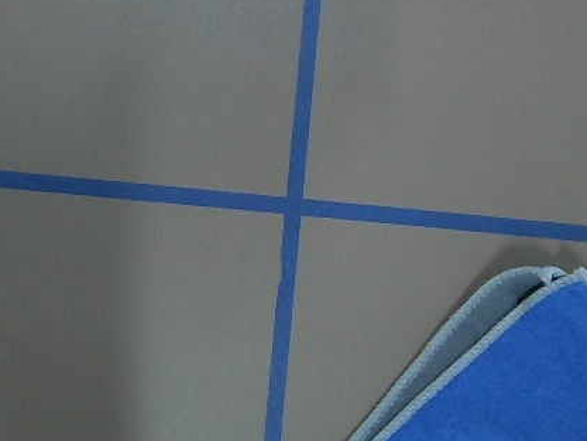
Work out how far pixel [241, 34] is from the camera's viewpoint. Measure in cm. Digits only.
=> 38.8
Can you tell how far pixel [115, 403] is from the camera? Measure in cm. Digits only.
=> 37.9
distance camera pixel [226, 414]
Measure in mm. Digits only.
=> 388
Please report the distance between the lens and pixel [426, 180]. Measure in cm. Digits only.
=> 40.5
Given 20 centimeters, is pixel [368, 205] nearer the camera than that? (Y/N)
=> N
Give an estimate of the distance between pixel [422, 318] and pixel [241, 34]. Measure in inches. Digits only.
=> 8.0
